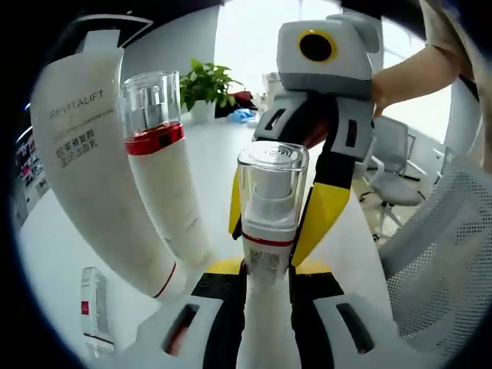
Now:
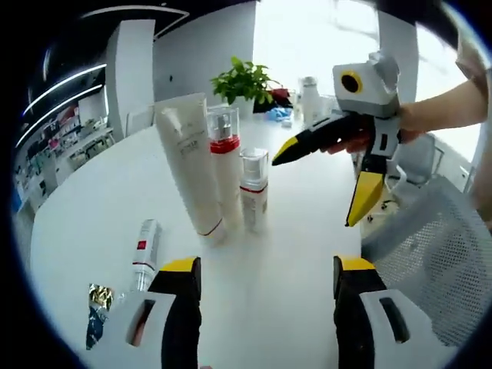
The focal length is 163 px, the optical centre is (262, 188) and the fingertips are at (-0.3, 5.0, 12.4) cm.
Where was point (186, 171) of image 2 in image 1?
[74, 192]
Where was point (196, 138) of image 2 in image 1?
[93, 125]
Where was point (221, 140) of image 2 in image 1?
[149, 129]
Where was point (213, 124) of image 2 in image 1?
[134, 102]
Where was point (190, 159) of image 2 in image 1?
[81, 168]
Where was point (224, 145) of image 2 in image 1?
[152, 138]
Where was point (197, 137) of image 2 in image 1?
[96, 122]
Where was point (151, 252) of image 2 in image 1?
[98, 319]
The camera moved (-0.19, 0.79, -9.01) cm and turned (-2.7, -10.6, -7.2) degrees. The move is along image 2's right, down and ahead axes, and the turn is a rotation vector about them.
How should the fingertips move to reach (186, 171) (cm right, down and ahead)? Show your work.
Match in image 1: (74, 192)
Lens distortion: too large to triangulate
Depth ≈ 13.5 cm
Right of the camera ≈ -6.8 cm
Down from the camera ≈ -1.6 cm
From the fingertips = (right, down, depth) - fingertips = (-6.8, -1.6, 13.5) - (-0.3, 5.0, 12.4) = (-6.5, -6.6, 1.1) cm
Between the fingers? no
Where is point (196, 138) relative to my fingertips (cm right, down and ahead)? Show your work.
Match in image 1: (93, 125)
Lens distortion: too large to triangulate
Depth ≈ 13.6 cm
Right of the camera ≈ -6.0 cm
Down from the camera ≈ -4.6 cm
From the fingertips = (right, down, depth) - fingertips = (-6.0, -4.6, 13.6) - (-0.3, 5.0, 12.4) = (-5.7, -9.6, 1.2) cm
Between the fingers? no
